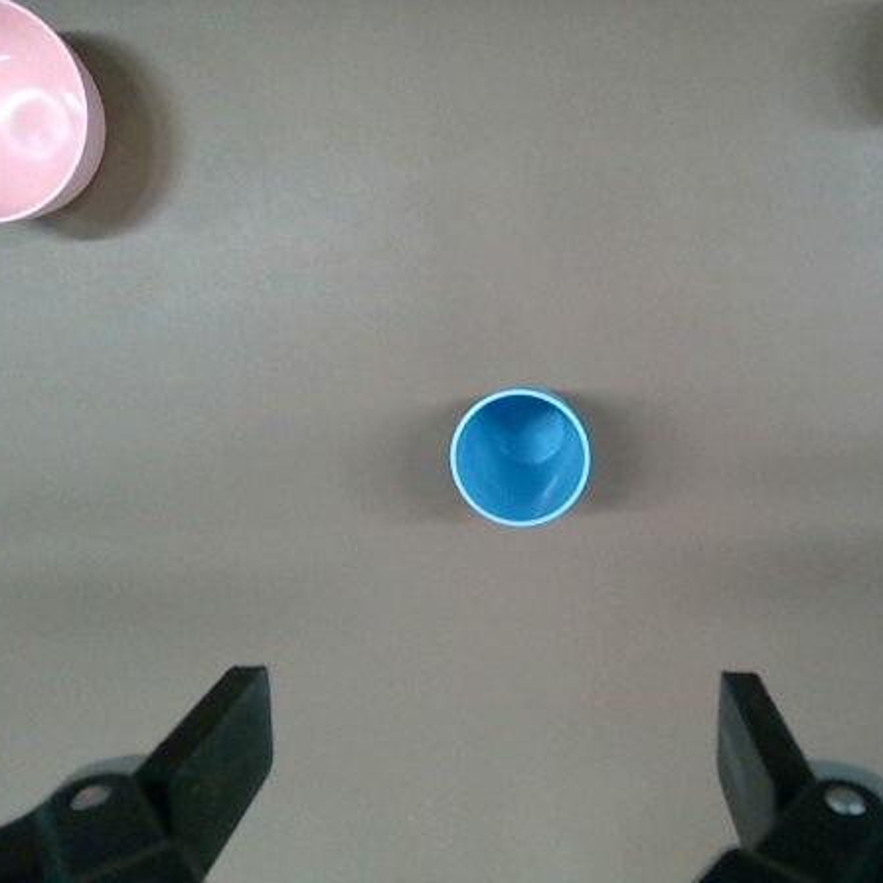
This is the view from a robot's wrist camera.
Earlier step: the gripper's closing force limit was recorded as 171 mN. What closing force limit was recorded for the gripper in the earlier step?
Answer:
171 mN
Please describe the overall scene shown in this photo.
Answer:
A blue cup stands upright on a plain greyish surface near the middle of the view, and a pink, bowl-like container is partly visible at the upper left. Two dark gripper fingers extend into the frame from the lower corners. Soft shadows fall across the surface.
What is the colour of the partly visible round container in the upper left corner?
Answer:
The container is pink.
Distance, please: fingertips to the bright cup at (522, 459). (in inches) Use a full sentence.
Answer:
The bright cup at (522, 459) is located 14.8 inches from the end effector's fingertips.
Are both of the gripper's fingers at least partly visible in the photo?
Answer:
Yes, both are visible.
